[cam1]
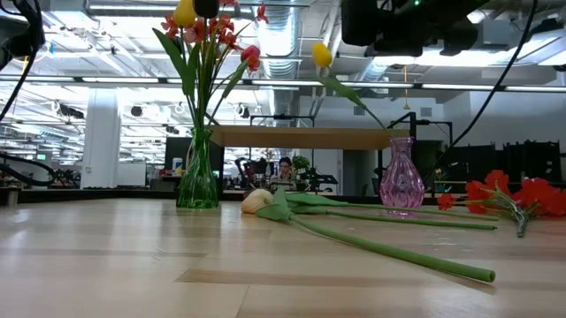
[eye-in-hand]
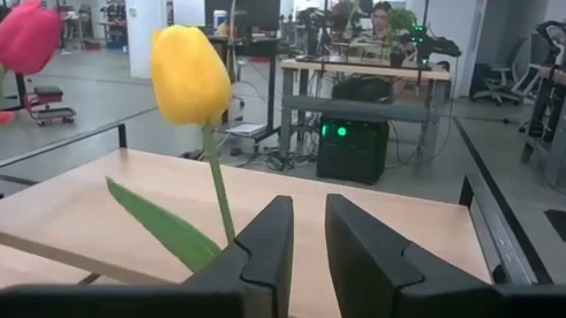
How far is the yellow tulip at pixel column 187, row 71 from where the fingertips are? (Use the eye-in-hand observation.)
106 mm

